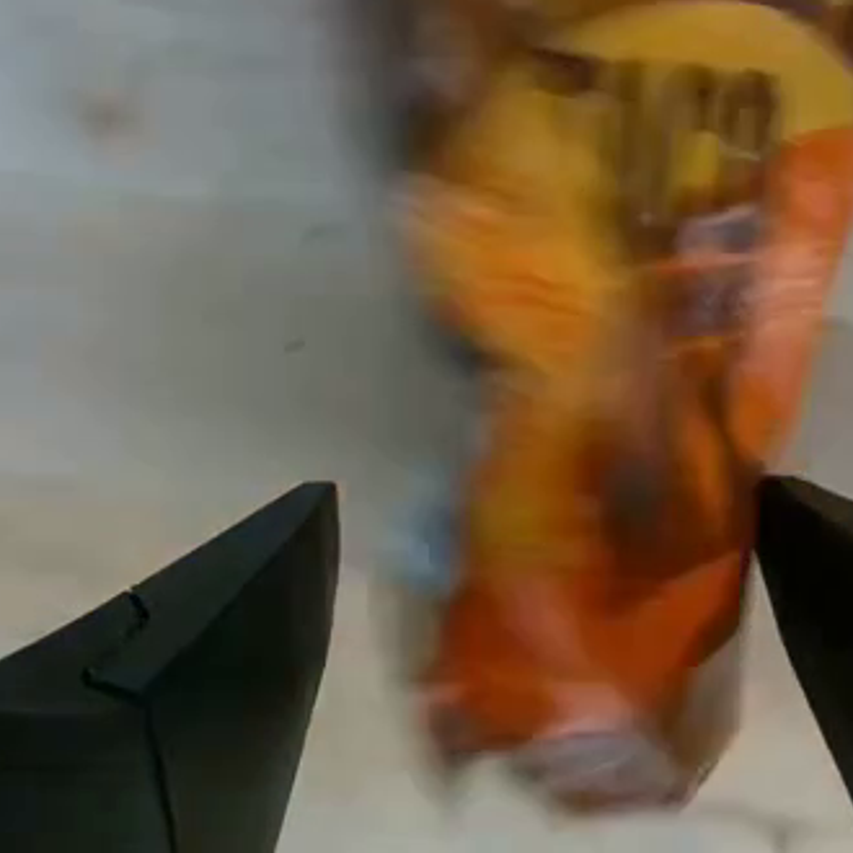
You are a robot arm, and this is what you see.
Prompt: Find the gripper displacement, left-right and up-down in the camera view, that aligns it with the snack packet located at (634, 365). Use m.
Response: 0.006 metres right, 0.025 metres up.

